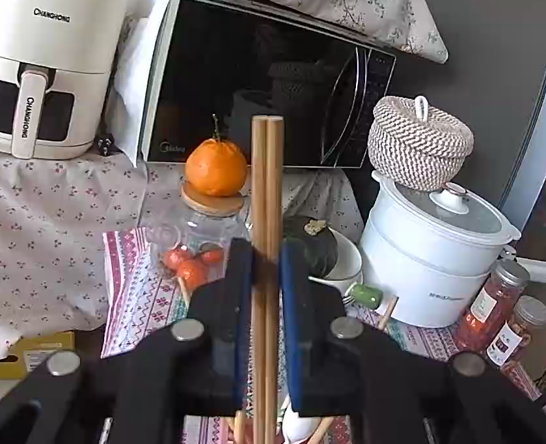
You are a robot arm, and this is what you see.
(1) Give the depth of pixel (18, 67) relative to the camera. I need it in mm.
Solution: ~423 mm.
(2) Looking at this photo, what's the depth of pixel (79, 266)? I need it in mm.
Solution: ~623 mm.
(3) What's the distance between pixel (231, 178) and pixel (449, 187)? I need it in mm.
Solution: ~328 mm.
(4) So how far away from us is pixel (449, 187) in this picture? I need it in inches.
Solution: ~22.3 in.
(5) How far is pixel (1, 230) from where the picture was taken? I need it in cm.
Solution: ~51.3 cm.
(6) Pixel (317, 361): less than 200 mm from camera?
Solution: Yes.
